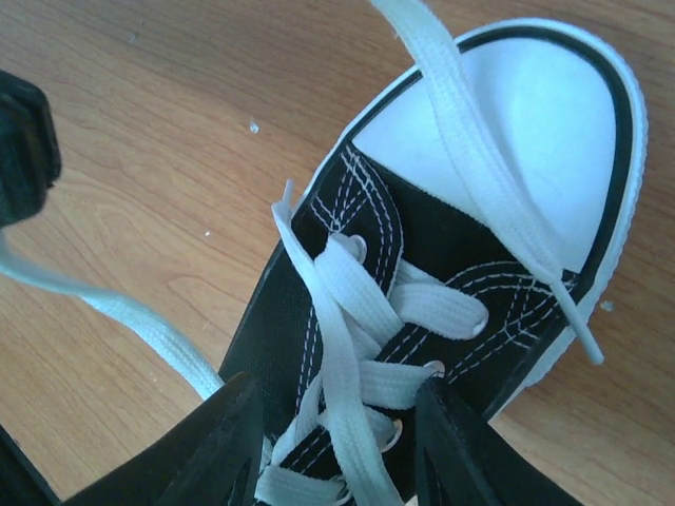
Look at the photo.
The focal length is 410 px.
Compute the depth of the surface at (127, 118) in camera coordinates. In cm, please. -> 20.3cm
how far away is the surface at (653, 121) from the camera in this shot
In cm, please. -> 12.3cm
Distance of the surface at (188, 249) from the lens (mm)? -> 184mm
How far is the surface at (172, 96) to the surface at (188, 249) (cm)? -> 7.4cm
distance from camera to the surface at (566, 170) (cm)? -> 9.4cm
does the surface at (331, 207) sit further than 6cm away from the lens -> yes
